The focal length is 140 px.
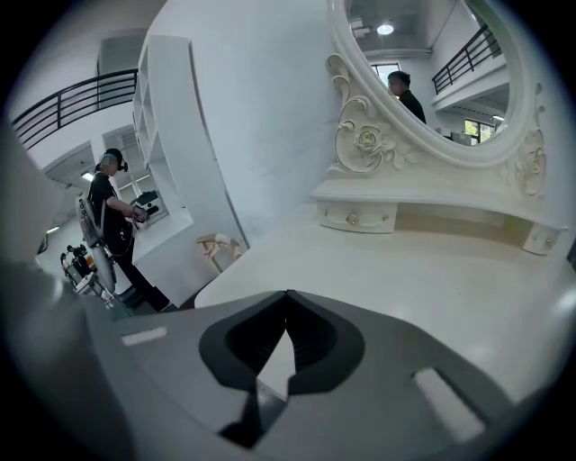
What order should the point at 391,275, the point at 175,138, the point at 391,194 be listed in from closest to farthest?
the point at 391,275 < the point at 391,194 < the point at 175,138

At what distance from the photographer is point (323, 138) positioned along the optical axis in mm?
376

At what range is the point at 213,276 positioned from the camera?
0.753 metres

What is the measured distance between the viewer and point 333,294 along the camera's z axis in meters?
0.190

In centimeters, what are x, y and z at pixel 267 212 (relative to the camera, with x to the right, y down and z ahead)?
(-10.5, -7.9, 68.3)

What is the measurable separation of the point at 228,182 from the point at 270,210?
32.2cm

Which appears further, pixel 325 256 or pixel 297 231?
pixel 297 231

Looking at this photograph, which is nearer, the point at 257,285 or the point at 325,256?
the point at 257,285

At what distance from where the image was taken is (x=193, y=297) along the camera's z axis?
0.635 metres

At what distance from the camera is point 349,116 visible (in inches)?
10.67

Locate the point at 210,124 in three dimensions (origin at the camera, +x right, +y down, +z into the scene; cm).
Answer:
(-42.7, -56.2, 57.9)

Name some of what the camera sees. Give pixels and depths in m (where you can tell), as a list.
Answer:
- bare tabletop (422, 289)
- oval mirror (433, 73)
- drawer (353, 218): 0.288 m

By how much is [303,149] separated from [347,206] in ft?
0.917

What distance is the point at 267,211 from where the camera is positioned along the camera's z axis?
2.232 ft

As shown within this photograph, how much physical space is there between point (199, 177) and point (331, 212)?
698mm

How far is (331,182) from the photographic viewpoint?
0.359 meters

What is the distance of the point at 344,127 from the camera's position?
29.1 cm

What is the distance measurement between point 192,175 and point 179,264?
0.468 m
